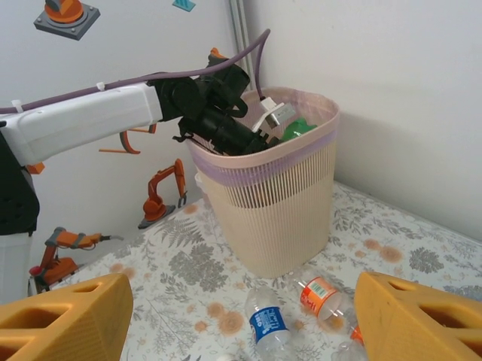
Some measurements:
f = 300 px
I need to center on the bin located at (x=269, y=195). Shift left or right? Use a full sentence. To center on the bin located at (x=269, y=195), the arm must translate right.
Would the hand remain short of the bin located at (x=269, y=195) following a 22 cm forward move along its axis? Write 1 for yes and 0 for no. 1
